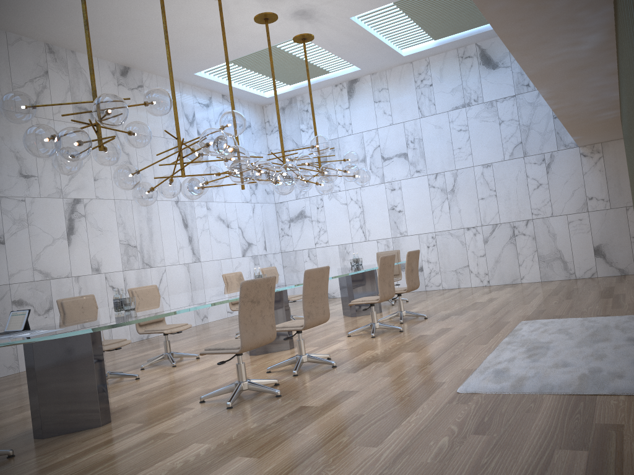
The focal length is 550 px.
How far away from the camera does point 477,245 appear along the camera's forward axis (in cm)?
1143

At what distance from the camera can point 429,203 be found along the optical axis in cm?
1189

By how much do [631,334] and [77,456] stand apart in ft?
15.6

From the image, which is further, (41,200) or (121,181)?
(41,200)

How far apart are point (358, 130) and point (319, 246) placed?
114 inches

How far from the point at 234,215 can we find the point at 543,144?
21.8ft

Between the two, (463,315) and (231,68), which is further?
(231,68)

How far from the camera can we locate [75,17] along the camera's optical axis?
802 cm

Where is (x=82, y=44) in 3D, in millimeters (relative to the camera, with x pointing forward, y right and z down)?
(8967, -3837, -3150)

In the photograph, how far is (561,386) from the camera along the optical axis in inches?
148

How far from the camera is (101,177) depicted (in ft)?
30.6

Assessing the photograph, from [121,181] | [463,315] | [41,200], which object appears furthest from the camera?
[41,200]

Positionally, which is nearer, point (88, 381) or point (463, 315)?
point (88, 381)

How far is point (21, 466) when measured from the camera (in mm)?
3593

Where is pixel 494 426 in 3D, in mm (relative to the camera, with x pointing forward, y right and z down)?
(3221, 1041, 1110)

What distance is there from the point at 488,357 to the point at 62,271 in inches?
258

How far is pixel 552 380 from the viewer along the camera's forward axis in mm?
3953

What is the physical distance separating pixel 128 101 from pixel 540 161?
312 inches

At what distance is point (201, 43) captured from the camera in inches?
375

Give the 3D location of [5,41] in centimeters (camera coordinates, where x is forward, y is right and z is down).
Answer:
(814, -461, -291)

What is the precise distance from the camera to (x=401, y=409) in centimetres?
378

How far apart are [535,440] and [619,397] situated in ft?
2.96

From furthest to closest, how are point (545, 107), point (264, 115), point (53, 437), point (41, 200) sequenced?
point (264, 115)
point (545, 107)
point (41, 200)
point (53, 437)
